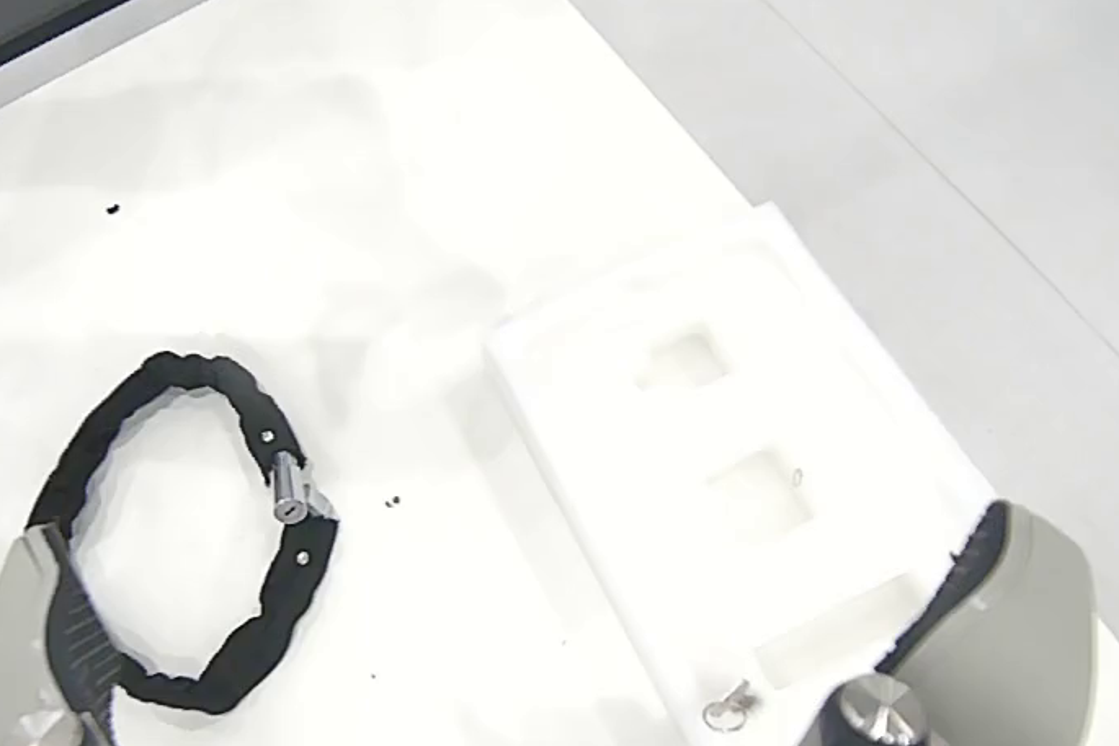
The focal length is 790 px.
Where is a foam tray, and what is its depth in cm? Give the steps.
Position in the image: (580, 421)
Endpoints: (603, 588), (934, 413)
Size in the image = sqrt((934 - 603)^2 + (588 - 413)^2) = 374 px
Actual size ≈ 21.3 cm
Distance = focal length * actual size / size in the image = 790 * 21.3 / 374 = 45.0 cm
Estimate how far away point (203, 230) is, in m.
0.561
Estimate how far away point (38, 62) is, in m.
1.437
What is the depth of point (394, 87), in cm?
58.4
